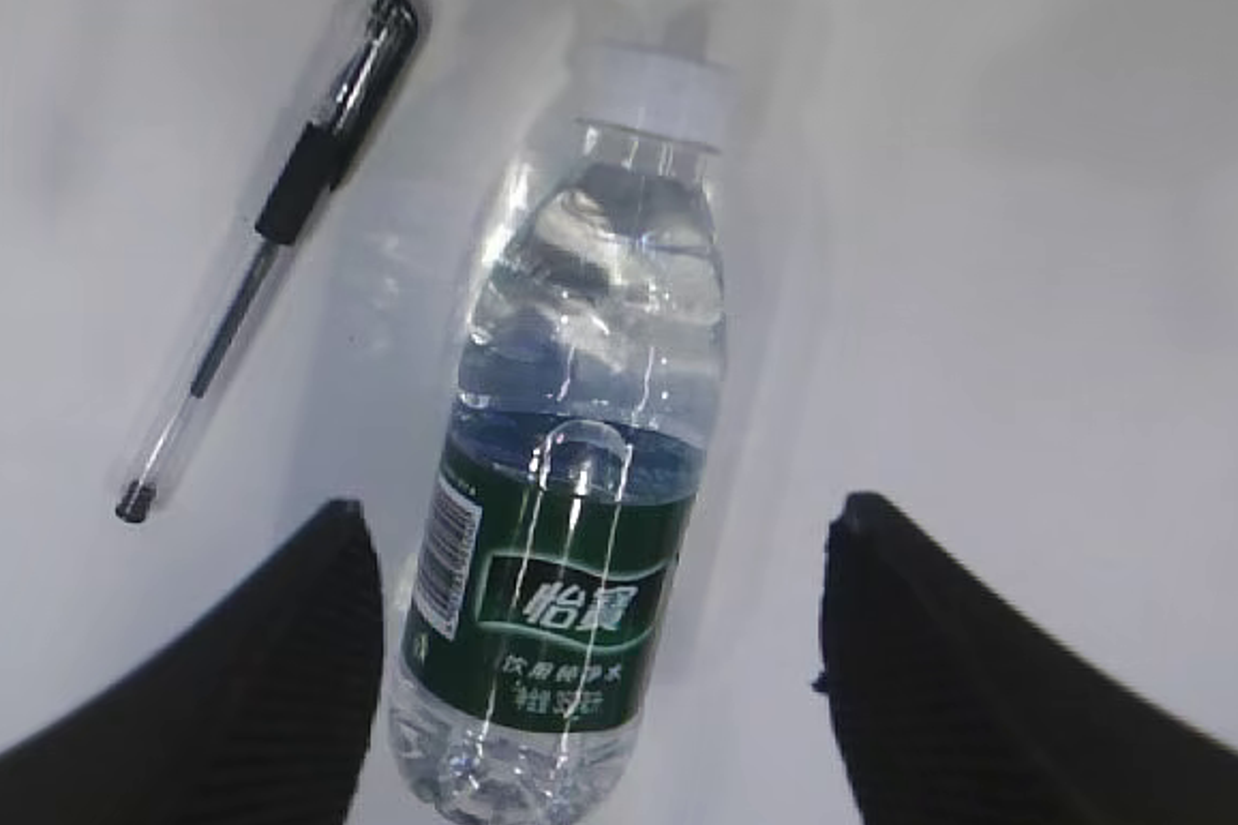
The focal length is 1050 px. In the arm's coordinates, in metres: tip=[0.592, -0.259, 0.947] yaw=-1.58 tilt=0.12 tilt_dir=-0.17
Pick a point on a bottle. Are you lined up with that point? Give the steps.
Bottle: at (592, 356)
Where the gripper would land: (579, 282)
Offset right in the picture ≈ 0.003 m
Offset up in the picture ≈ -0.014 m
Picture right, in the arm's axes = (cos(yaw), sin(yaw)) = (cos(-1.58), sin(-1.58)) = (-0.009, -1.000)
Picture up, in the arm's axes = (-sin(yaw), cos(yaw)) = (1.000, -0.009)
Move = offset right · picture right + offset up · picture up = 0.003 · (-0.009, -1.000) + (-0.014) · (1.000, -0.009) = (-0.014, -0.003) m
Target = tip + move = (0.592, -0.259) + (-0.014, -0.003) = (0.578, -0.262) m
Distance to move = √((-0.014)² + (-0.003)²) = 0.014 m
Lined up (within 0.02 m)? 0.014 < 0.02, so yes
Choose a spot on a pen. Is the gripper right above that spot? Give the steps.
Pen: at (335, 131)
Where the gripper would land: (579, 282)
Offset right in the picture ≈ -0.056 m
Offset up in the picture ≈ 0.025 m
Picture right, in the arm's axes = (cos(yaw), sin(yaw)) = (cos(-1.58), sin(-1.58)) = (-0.009, -1.000)
Picture up, in the arm's axes = (-sin(yaw), cos(yaw)) = (1.000, -0.009)
Move = offset right · picture right + offset up · picture up = -0.056 · (-0.009, -1.000) + 0.025 · (1.000, -0.009) = (0.026, 0.056) m
Target = tip + move = (0.592, -0.259) + (0.026, 0.056) = (0.618, -0.203) m
Distance to move = √(0.026² + 0.056²) = 0.062 m
Lined up (within 0.02 m)? 0.062 ≥ 0.02, so no
